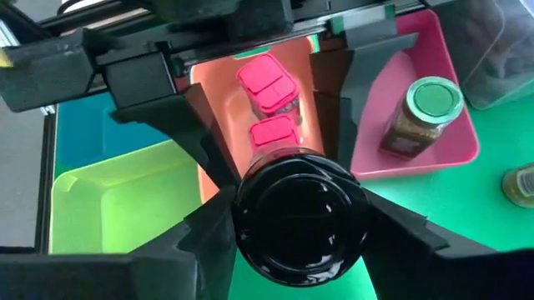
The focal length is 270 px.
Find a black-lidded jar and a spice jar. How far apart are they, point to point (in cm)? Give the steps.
Black-lidded jar: at (301, 207), depth ≈ 8.7 cm
Spice jar: at (429, 108), depth ≈ 22.5 cm
Difference across the image ≈ 13.5 cm
Depth difference = 22.5 - 8.7 = 13.8 cm
Total distance = √(difference across the image² + depth difference²) = √(13.5² + 13.8²) = 19.3 cm
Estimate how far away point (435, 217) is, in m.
0.30
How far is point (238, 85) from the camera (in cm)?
36.9
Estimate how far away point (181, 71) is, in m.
0.11
